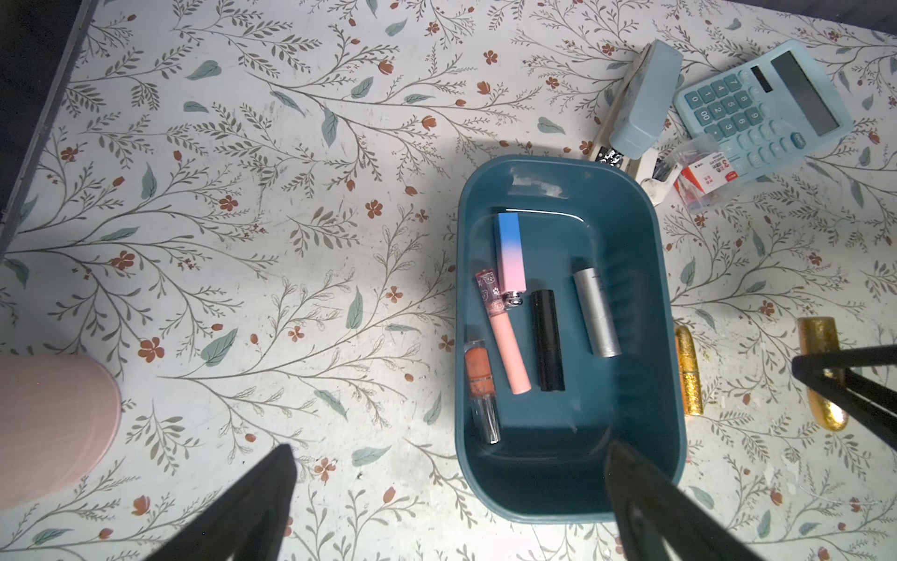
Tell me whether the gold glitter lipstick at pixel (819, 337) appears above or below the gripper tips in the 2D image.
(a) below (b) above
b
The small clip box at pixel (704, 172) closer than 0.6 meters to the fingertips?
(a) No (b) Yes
b
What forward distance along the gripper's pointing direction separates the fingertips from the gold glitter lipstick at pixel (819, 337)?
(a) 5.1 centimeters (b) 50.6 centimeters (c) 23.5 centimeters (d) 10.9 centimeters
d
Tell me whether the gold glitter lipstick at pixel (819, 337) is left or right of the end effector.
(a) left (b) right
b
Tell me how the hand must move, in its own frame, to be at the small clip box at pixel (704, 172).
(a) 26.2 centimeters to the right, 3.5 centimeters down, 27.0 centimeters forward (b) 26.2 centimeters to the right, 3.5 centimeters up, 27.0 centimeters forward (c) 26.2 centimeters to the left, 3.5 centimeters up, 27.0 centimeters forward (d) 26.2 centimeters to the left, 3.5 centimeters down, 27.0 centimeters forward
b
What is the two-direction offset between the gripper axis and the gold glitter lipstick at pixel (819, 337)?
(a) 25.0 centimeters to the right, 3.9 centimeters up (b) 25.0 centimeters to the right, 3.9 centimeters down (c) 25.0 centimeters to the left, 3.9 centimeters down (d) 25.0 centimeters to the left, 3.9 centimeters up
b
